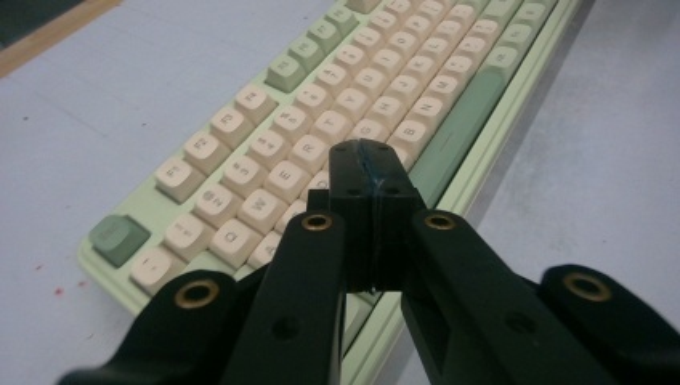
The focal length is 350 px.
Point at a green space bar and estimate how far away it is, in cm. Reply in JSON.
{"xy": [443, 156], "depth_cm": 16.3}
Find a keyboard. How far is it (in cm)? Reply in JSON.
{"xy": [406, 74], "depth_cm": 19.7}
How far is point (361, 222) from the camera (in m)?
0.09
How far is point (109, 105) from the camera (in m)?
0.26
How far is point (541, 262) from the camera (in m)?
0.16
